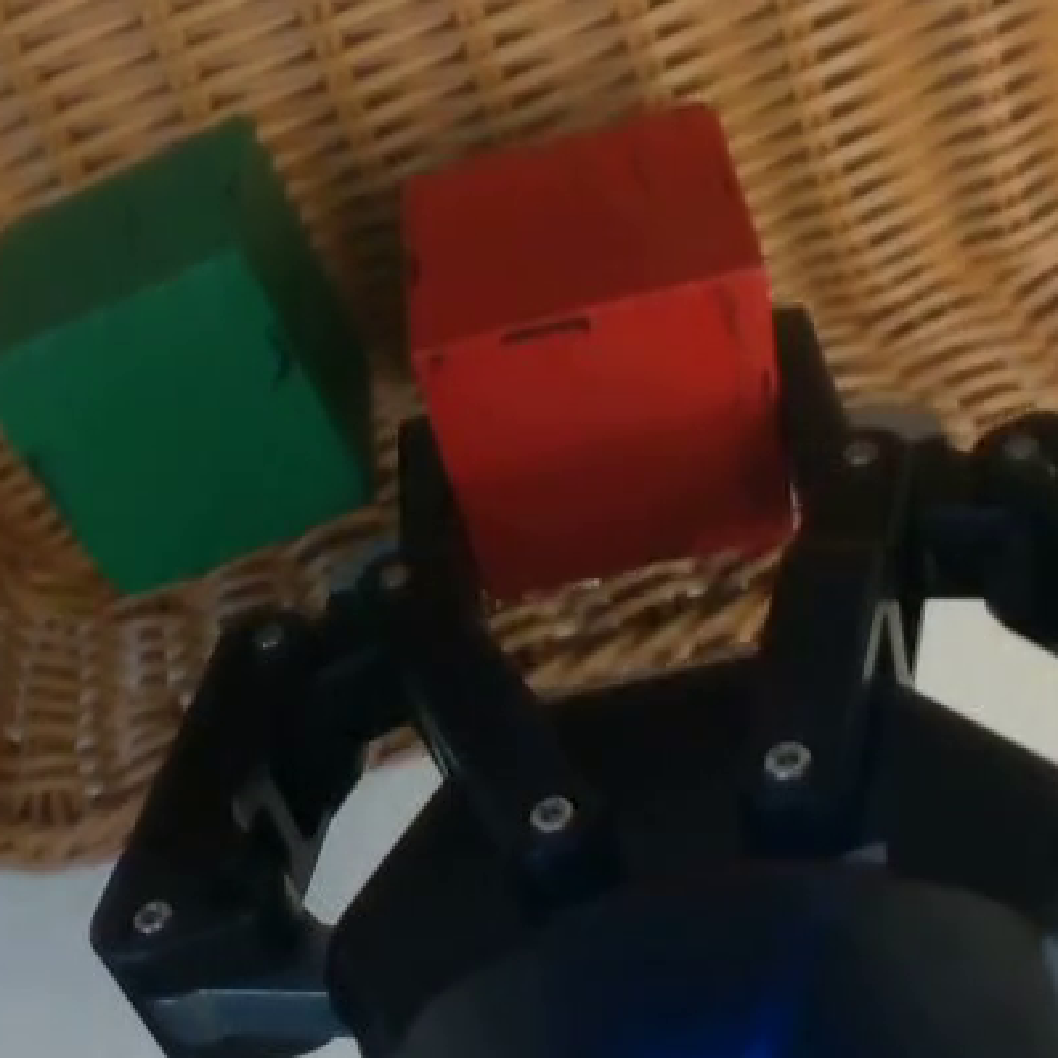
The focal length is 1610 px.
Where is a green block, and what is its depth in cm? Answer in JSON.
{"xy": [165, 356], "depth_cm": 24.8}
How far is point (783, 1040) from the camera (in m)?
0.107
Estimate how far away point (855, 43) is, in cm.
28.0
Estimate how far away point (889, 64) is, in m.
0.283
